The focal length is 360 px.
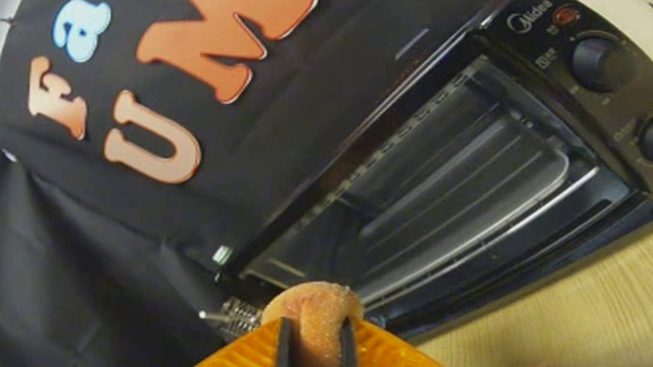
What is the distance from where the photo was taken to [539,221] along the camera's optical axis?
199 millimetres

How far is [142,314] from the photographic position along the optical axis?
39.96 inches

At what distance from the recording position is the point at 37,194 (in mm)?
932

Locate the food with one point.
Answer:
(314, 316)

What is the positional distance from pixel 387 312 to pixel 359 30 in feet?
1.878

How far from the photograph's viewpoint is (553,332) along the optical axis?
17.4cm

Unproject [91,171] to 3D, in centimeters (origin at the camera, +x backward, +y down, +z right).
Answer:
(-92.0, -4.8, -69.6)

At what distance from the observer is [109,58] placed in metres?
0.693

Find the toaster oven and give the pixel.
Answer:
[484, 148]

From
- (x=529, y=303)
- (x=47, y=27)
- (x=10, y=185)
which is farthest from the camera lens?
(x=10, y=185)

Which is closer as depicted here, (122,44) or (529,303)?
(529,303)

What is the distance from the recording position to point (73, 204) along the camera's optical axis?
100.2 centimetres

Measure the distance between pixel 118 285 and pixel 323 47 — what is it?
1028 millimetres

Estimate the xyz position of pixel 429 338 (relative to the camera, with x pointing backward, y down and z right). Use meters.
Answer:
(-0.268, 0.147, 0.086)

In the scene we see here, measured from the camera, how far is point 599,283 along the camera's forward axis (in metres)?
0.166

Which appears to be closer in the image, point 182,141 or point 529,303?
point 529,303

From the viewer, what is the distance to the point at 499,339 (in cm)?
20.8

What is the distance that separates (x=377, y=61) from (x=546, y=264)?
574 millimetres

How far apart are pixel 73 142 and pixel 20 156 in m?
0.319
